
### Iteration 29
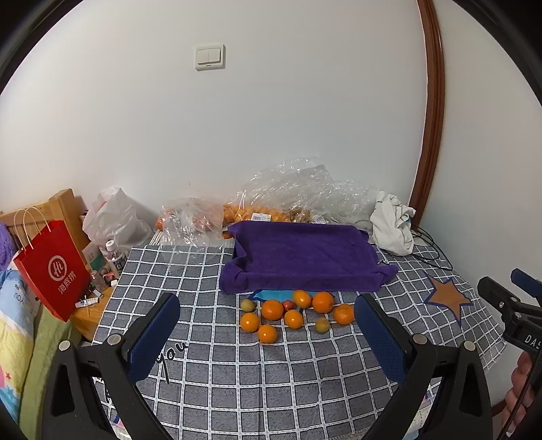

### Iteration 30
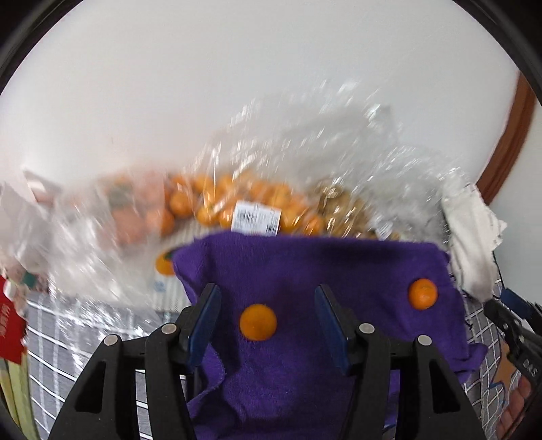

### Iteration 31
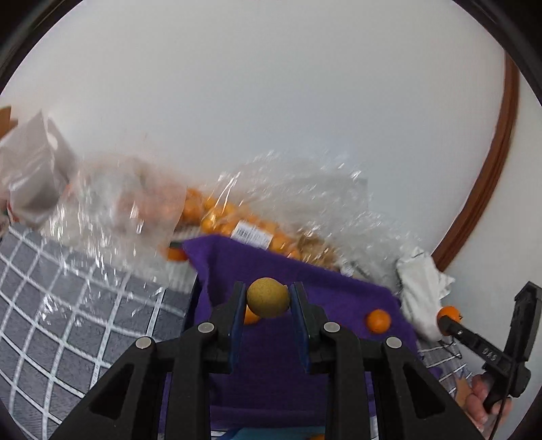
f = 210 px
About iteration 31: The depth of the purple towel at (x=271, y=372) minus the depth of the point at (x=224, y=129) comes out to -14.7 cm.
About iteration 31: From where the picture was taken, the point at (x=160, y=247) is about 22.6 cm away.
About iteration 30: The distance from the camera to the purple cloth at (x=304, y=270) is 23.1 cm.
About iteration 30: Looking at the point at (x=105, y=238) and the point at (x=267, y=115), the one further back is the point at (x=267, y=115).
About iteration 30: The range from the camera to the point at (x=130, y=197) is 21.3 cm.
